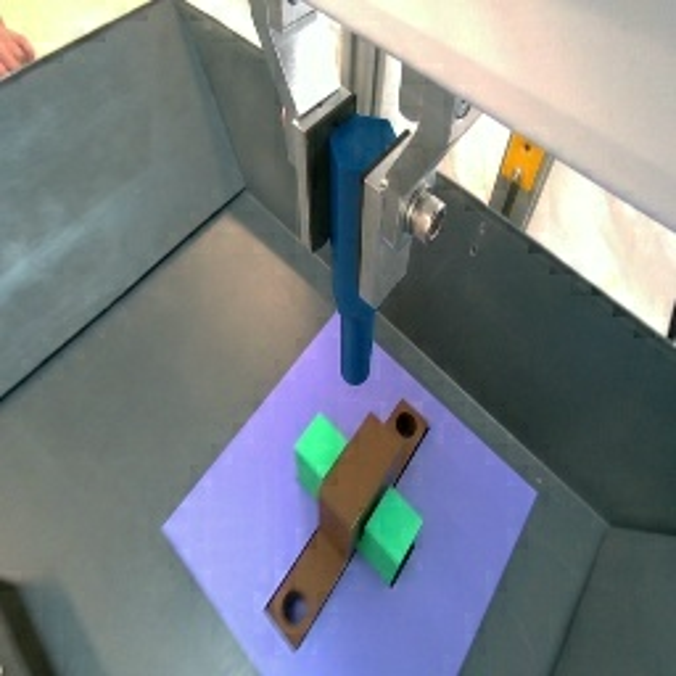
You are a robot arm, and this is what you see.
The photo places point 25,566 at a depth of 14.8 in.
The range from the camera to point 373,653 is 12.0 in.
By my estimate, point 88,202 is 19.1 in from the camera.
The range from the camera to point 304,25 is 4.6 in.
The camera is separated from point 613,389 by 13.7 in.
